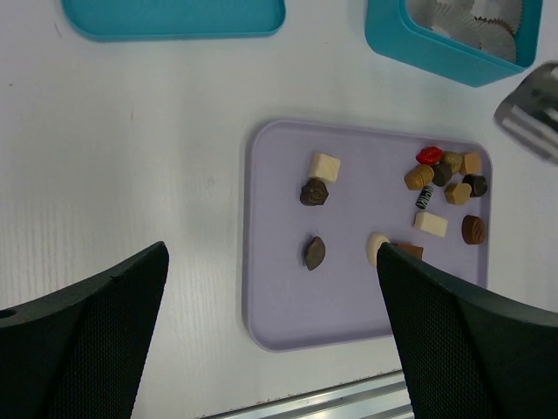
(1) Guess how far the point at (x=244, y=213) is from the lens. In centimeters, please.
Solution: 31.7
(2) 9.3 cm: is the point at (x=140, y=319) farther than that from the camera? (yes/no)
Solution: yes
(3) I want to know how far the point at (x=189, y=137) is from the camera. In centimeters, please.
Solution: 29.8
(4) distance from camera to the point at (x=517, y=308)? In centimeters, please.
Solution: 7.9
